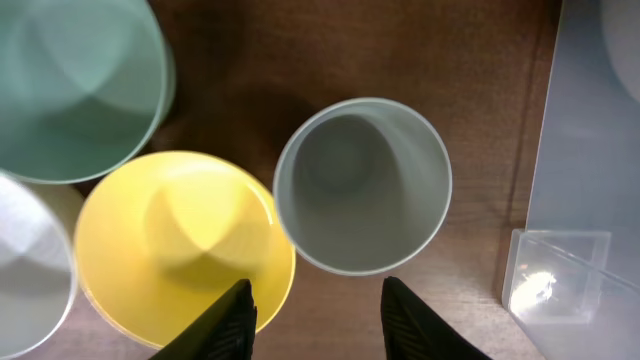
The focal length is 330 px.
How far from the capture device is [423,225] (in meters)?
0.15

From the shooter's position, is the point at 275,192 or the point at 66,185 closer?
the point at 275,192

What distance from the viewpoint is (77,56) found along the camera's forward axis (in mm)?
196

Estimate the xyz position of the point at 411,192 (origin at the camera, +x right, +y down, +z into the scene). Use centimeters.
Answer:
(4.9, 0.6, 17.8)

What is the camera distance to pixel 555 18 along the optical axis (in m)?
0.21

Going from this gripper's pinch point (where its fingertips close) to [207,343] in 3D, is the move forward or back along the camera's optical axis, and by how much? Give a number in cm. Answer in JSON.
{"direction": "back", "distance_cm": 3.5}

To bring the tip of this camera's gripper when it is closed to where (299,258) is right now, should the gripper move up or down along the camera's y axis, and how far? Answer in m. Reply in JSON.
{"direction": "down", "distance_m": 0.022}

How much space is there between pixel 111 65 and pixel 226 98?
7.2 centimetres

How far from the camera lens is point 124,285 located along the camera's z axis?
7.75 inches

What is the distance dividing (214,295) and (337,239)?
0.11 metres

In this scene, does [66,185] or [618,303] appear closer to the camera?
[66,185]

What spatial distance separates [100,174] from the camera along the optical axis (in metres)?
0.16

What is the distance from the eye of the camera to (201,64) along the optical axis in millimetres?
201

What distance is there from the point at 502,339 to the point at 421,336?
24.9 cm

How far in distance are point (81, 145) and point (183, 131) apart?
61 mm

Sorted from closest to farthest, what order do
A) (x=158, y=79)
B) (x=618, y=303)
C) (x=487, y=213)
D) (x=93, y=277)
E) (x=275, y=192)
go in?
1. (x=275, y=192)
2. (x=93, y=277)
3. (x=158, y=79)
4. (x=487, y=213)
5. (x=618, y=303)

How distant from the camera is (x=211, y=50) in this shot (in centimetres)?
20.0

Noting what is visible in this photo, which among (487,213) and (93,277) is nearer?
(93,277)

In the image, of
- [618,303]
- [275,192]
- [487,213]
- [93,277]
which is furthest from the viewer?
[618,303]

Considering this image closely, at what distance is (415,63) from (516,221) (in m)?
0.14

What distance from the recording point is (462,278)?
0.24 metres

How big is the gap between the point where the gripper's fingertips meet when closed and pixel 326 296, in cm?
15.3

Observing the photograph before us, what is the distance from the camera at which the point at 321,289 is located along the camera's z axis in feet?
0.78

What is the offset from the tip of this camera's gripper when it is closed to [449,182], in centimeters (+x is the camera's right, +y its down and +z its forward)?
(5.5, -3.3, 4.0)

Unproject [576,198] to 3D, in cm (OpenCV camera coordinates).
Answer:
(18.5, 1.3, 23.2)

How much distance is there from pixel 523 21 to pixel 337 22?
120 millimetres

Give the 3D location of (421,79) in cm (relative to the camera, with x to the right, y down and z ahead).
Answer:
(6.5, -6.6, 21.0)
